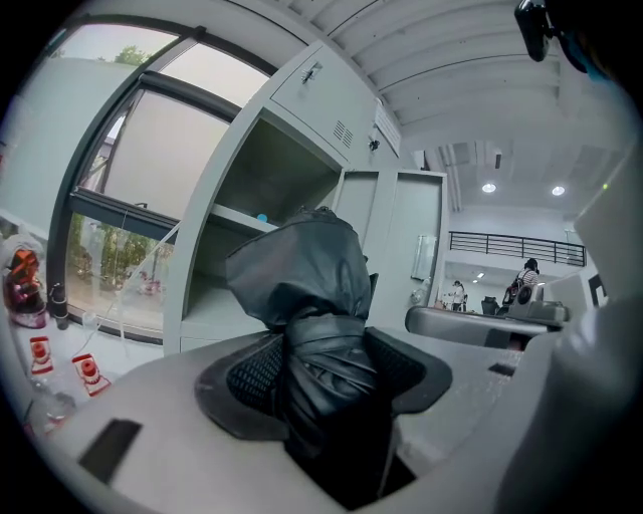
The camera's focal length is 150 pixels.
Query: How much distance separates the camera from the spot at (434, 261)?
Options: 25 centimeters | 12 centimeters | 18 centimeters
Result: 25 centimeters
Query: Tell me if the spot at (384, 335) is beyond 4 centimeters from the camera.
Options: No | Yes
Result: Yes
Query: Between the spot at (389, 361) and the spot at (320, 131), which is at greater depth?
Options: the spot at (389, 361) | the spot at (320, 131)
Result: the spot at (320, 131)
Query: How far is the spot at (340, 280) from me, looking through this camera?
Options: 10 centimeters | 6 centimeters
Result: 10 centimeters
Query: camera to the spot at (206, 252) distance pls
Options: 52 centimeters | 26 centimeters | 36 centimeters | 18 centimeters
Result: 52 centimeters
Query: How far is the spot at (287, 266) from me, looking through this camera?
Options: 2 centimeters | 10 centimeters | 3 centimeters | 5 centimeters
Result: 10 centimeters
